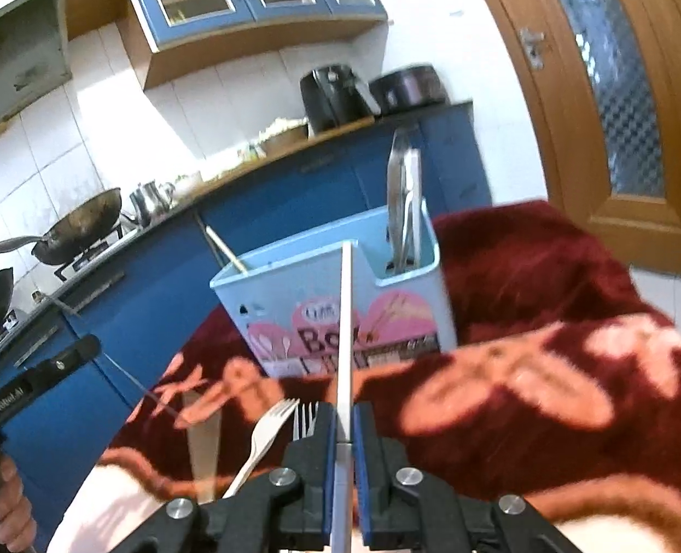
Where along the depth axis is point (357, 224), counting from the camera? Tell me briefly.
=> Roughly 28.7 cm.
which is nearer, point (133, 492) or point (377, 63)
Answer in a sentence.
=> It's point (133, 492).
How much distance lies between point (357, 224) and point (93, 379), point to point? Answer in a sentence.
=> The distance is about 68.3 cm.
